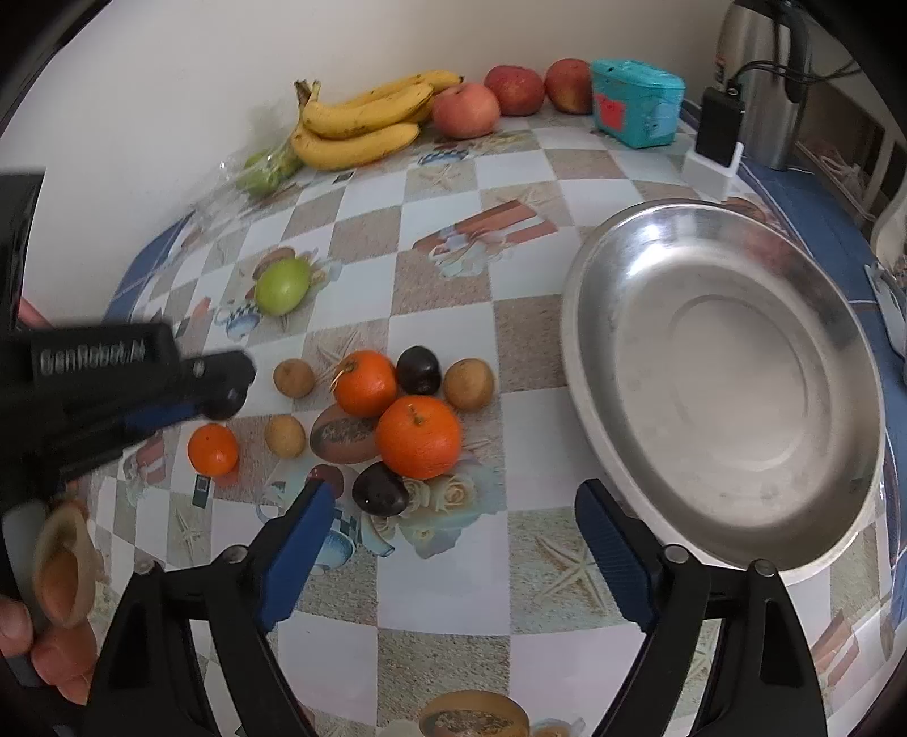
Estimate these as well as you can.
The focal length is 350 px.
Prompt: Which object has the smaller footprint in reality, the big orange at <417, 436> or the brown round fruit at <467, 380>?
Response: The brown round fruit

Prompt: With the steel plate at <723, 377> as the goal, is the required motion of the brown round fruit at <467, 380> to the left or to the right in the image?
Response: Right

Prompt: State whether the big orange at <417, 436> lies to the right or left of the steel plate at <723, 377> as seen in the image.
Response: Left

